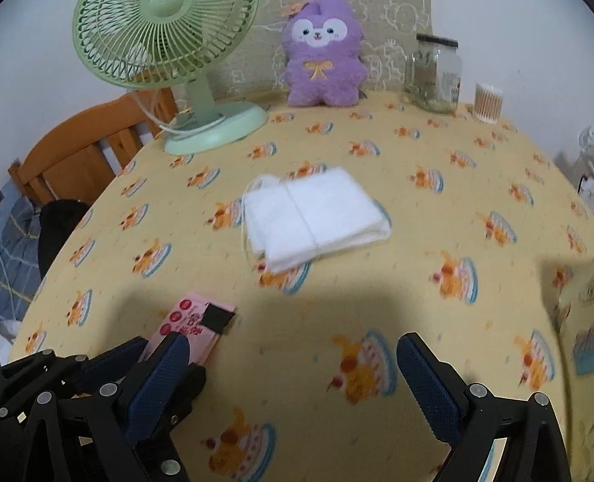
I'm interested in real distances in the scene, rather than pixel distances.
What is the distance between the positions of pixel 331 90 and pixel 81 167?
77.6cm

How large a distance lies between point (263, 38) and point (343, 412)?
574 millimetres

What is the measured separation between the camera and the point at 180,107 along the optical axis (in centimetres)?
51.4

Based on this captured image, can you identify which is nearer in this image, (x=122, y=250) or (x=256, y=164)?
(x=122, y=250)

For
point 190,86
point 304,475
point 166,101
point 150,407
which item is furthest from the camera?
point 166,101

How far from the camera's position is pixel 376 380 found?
0.115 metres

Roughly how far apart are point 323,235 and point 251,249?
0.057 m

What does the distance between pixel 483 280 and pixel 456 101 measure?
37.2cm

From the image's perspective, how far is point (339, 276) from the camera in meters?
0.163

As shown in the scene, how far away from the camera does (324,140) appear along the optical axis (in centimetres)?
30.0

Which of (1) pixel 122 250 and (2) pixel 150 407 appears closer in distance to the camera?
(2) pixel 150 407

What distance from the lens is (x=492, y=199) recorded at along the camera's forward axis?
19.9 centimetres

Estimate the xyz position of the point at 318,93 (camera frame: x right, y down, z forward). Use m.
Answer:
(0.036, -0.243, 0.378)

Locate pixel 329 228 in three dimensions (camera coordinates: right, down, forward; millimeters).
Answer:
(21, -8, 165)

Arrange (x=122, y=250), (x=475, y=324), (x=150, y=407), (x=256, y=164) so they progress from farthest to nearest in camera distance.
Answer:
(x=256, y=164) → (x=122, y=250) → (x=475, y=324) → (x=150, y=407)

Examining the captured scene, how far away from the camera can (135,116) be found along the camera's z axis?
49.2cm

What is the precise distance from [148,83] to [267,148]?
0.562 feet

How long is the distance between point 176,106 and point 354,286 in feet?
1.937

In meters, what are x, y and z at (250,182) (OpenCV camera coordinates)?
(-0.045, -0.058, 0.252)

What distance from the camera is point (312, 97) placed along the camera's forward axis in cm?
38.5

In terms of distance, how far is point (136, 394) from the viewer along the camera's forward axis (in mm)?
60

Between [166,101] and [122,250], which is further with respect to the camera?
[166,101]

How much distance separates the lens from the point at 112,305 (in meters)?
0.166
